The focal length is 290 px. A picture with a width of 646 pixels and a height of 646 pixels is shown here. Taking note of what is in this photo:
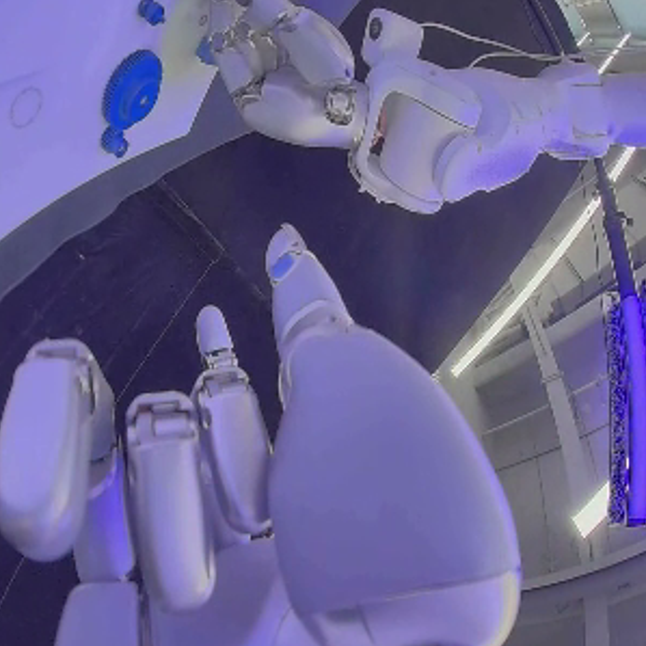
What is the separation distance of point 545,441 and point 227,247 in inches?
120.07

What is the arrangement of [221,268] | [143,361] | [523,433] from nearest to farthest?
[143,361]
[221,268]
[523,433]

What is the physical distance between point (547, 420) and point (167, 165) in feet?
10.688

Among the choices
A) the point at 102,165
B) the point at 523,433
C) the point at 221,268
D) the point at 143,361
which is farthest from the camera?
the point at 523,433

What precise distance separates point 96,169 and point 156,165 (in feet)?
0.444

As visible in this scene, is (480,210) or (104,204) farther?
(480,210)

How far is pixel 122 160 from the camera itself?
259 mm

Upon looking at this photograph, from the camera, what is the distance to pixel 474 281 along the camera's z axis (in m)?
1.251

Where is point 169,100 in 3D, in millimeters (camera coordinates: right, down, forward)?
(-166, -206, 270)

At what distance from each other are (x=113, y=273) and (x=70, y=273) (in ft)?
0.427

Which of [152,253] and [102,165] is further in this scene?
[152,253]

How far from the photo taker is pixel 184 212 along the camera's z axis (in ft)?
2.926

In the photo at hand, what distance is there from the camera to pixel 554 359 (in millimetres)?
2154

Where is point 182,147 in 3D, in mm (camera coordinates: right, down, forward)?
(-208, -219, 389)

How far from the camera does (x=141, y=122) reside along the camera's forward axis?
24.8cm

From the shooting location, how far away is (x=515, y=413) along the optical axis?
261.8cm

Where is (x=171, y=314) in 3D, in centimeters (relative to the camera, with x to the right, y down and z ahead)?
(-47.0, -2.9, 83.8)

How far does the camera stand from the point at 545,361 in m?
2.222

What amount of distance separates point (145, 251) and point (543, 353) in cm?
300.3

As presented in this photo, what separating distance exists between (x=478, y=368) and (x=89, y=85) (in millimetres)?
3612

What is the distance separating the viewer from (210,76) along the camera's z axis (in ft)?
1.024

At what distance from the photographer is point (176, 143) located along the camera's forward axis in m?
0.359

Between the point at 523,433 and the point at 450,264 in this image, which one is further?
the point at 523,433
